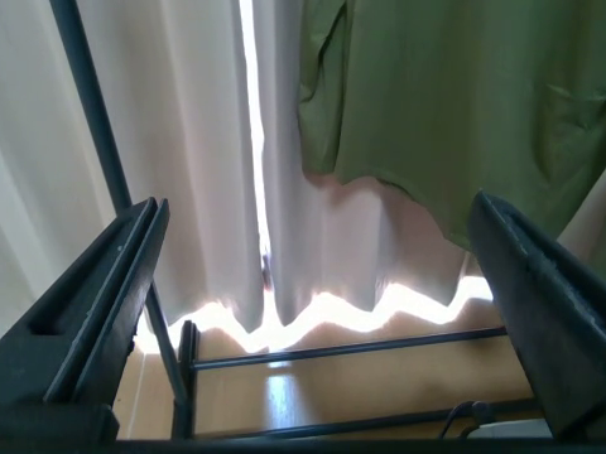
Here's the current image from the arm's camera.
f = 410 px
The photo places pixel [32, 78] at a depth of 58.8 cm.
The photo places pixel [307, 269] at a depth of 87.2 cm.
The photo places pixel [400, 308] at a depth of 95.5 cm.
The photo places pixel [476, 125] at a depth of 46.4 cm.
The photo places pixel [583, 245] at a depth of 50.2 cm.
